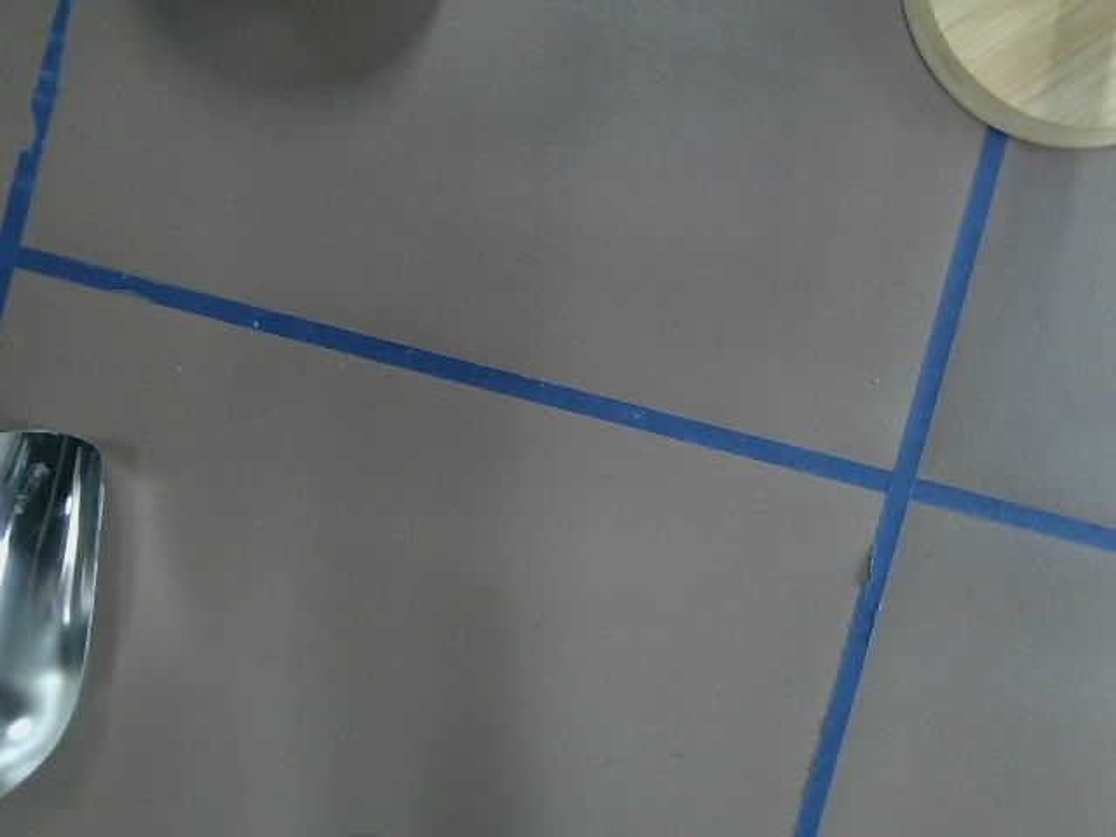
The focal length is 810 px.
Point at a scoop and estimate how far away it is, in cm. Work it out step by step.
Location: (53, 489)
Edges: (51, 433), (51, 752)
Apparent size = 752 - 433 = 319 px
Real size ~ 13.2 cm
Depth = focal length * real size / apparent size = 810 * 13.2 / 319 = 33.5 cm
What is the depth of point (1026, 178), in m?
0.348
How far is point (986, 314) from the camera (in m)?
0.349
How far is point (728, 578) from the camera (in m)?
0.352
